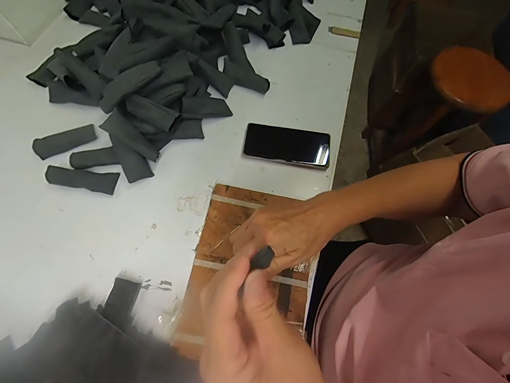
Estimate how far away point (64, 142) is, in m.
0.456
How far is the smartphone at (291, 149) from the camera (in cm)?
48.0
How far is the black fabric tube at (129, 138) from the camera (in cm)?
42.5
